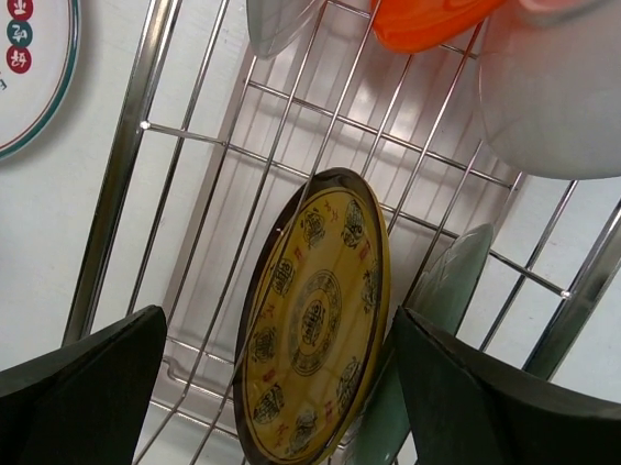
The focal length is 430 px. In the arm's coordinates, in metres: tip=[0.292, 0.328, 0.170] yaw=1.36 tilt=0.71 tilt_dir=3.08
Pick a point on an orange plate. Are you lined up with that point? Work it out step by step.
Orange plate: pixel (410, 26)
Spot straight below the gripper: (307, 270)
Gap right in the image ≈ 0.045 m
Gap up in the image ≈ 0.110 m
Image right, in the arm's axes = (cos(yaw), sin(yaw)) = (cos(1.36), sin(1.36)) = (0.209, 0.978)
Image up, in the arm's axes = (-sin(yaw), cos(yaw)) = (-0.978, 0.209)
Move = gap right × image right + gap up × image up = 0.045 × (0.209, 0.978) + 0.110 × (-0.978, 0.209) = (-0.098, 0.067) m
Target = tip + move = (0.292, 0.328) + (-0.098, 0.067) = (0.194, 0.395) m
Distance to move = √((-0.098)² + 0.067²) = 0.119 m
Lined up (within 0.02 m)? 0.119 ≥ 0.02, so no
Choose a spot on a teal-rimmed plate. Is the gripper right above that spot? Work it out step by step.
Teal-rimmed plate: pixel (9, 48)
Spot straight below the gripper: (307, 270)
Gap right in the image ≈ -0.210 m
Gap up in the image ≈ 0.137 m
Image right, in the arm's axes = (cos(yaw), sin(yaw)) = (cos(1.36), sin(1.36)) = (0.209, 0.978)
Image up, in the arm's axes = (-sin(yaw), cos(yaw)) = (-0.978, 0.209)
Move = gap right × image right + gap up × image up = -0.210 × (0.209, 0.978) + 0.137 × (-0.978, 0.209) = (-0.178, -0.177) m
Target = tip + move = (0.292, 0.328) + (-0.178, -0.177) = (0.114, 0.151) m
Distance to move = √((-0.178)² + (-0.177)²) = 0.251 m
Lined up (within 0.02 m)? 0.251 ≥ 0.02, so no
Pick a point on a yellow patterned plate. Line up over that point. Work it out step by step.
Yellow patterned plate: pixel (302, 379)
Spot straight below the gripper: (307, 270)
Gap right in the image ≈ 0.001 m
Gap up in the image ≈ -0.049 m
Image right, in the arm's axes = (cos(yaw), sin(yaw)) = (cos(1.36), sin(1.36)) = (0.209, 0.978)
Image up, in the arm's axes = (-sin(yaw), cos(yaw)) = (-0.978, 0.209)
Move = gap right × image right + gap up × image up = 0.001 × (0.209, 0.978) + (-0.049) × (-0.978, 0.209) = (0.048, -0.009) m
Target = tip + move = (0.292, 0.328) + (0.048, -0.009) = (0.340, 0.319) m
Distance to move = √(0.048² + (-0.009)²) = 0.049 m
Lined up before the move (within 0.02 m)? 0.049 ≥ 0.02, so no
